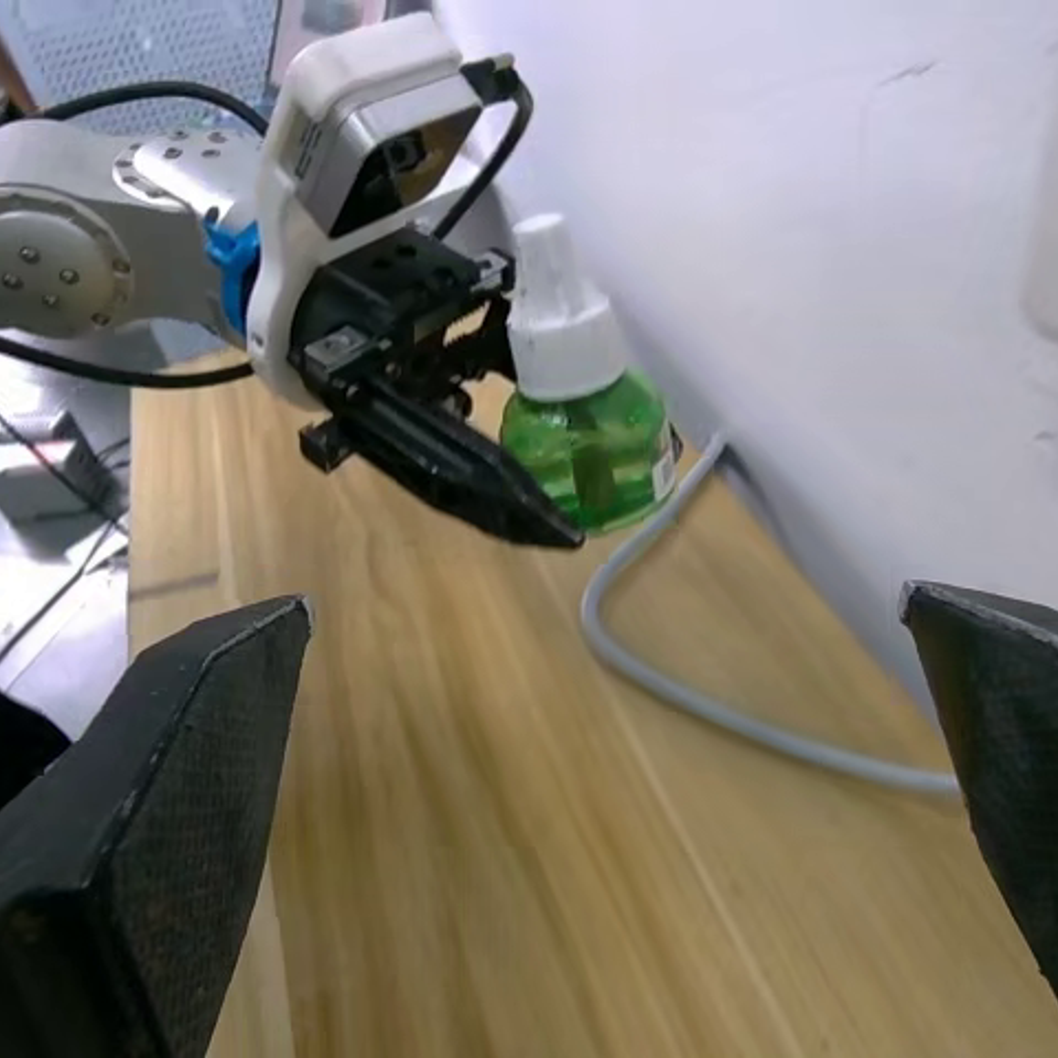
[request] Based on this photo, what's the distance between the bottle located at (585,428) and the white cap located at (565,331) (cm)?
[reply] It comes to 2.5 centimeters.
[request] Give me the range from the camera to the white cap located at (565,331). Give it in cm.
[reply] Approximately 20.3 centimeters.
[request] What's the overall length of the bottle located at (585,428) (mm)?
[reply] It's about 64 millimeters long.
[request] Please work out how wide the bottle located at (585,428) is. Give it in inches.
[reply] roughly 1.3 inches
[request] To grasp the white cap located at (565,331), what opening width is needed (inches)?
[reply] About 0.9 inches, judging by the image.
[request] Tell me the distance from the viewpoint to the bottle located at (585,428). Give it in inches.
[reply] Maybe 8.4 inches.
